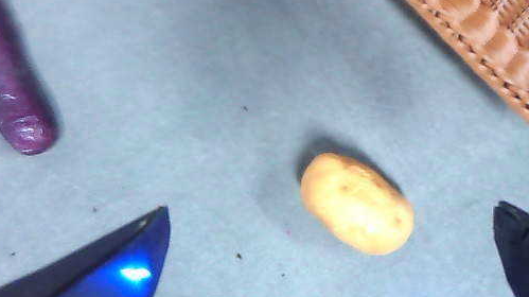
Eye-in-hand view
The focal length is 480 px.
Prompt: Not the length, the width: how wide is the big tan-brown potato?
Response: approximately 5.4 cm

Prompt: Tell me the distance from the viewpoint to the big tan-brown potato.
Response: approximately 34.2 cm

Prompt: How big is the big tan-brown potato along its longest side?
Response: approximately 8.9 cm

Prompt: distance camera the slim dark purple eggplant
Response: approximately 37.6 cm

